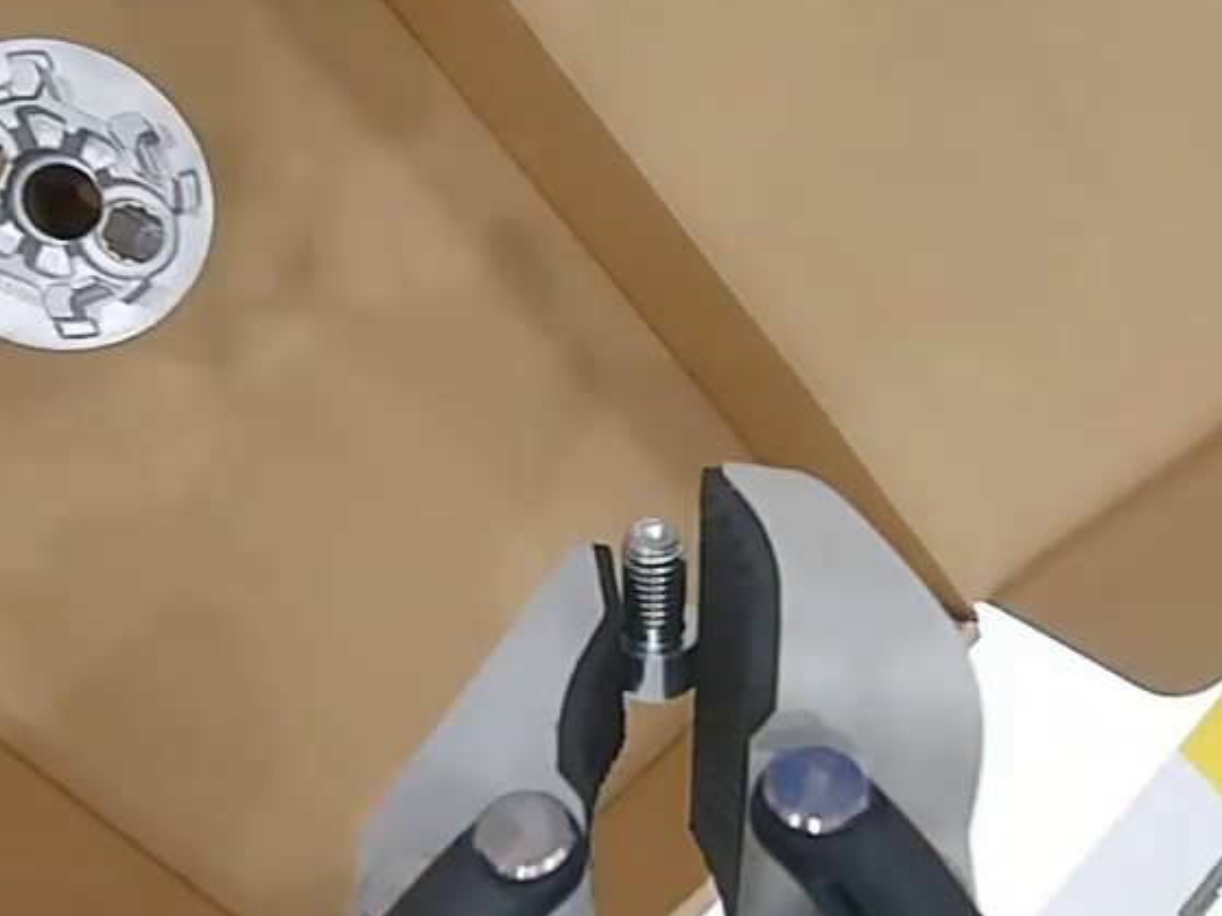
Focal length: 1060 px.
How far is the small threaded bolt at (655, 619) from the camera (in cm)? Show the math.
Physical size ~ 2.0 cm
Edge pixels: (651, 518), (659, 702)
Size in the image = sqrt((659 - 651)**2 + (702 - 518)**2) = 184 px
Depth = focal length * physical size / size in the image = 1060 * 2.0 / 184 = 11.5 cm
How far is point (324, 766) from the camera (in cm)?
28.9
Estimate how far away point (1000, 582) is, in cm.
27.0
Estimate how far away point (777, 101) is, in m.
0.221
